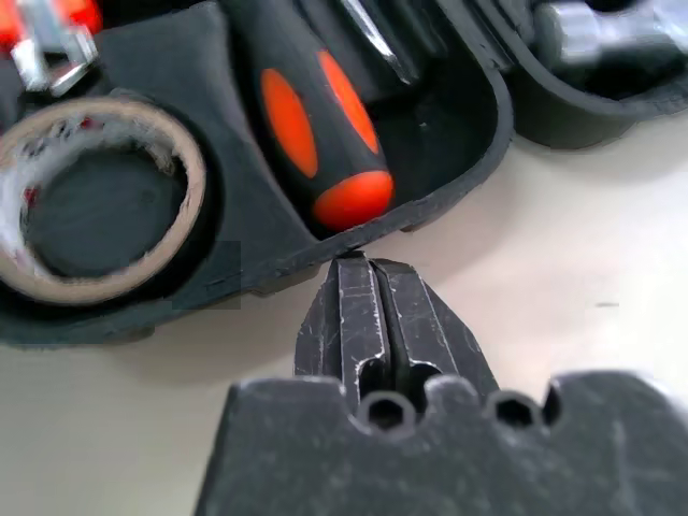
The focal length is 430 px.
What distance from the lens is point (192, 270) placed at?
10.0 centimetres

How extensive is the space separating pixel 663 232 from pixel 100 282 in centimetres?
15.7

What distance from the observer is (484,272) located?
127 millimetres

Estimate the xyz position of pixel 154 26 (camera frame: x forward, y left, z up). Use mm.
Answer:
(120, 53, 65)

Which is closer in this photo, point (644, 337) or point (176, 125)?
point (176, 125)

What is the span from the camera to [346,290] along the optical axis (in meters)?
0.08

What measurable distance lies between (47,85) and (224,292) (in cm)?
7.8

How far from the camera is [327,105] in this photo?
0.356 feet

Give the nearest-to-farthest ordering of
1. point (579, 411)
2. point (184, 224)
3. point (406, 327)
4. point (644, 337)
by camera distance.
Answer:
point (579, 411)
point (406, 327)
point (184, 224)
point (644, 337)

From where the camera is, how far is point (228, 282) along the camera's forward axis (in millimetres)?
95

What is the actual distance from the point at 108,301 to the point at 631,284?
0.14 m

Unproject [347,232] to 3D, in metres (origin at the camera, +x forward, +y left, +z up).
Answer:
(0.097, -0.001, 0.005)

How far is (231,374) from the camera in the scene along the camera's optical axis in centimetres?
11.7

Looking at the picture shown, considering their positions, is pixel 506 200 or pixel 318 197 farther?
pixel 506 200

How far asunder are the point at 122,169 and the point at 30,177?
0.073 ft

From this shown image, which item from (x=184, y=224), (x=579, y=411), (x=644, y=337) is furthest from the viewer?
(x=644, y=337)

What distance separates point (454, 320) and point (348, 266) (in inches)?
0.99

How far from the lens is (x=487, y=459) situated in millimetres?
44

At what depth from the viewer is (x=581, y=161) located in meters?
0.14

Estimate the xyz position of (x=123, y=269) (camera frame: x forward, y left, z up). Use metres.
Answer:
(0.097, 0.050, -0.003)

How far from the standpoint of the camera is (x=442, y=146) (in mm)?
135

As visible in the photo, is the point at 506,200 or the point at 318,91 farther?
the point at 506,200
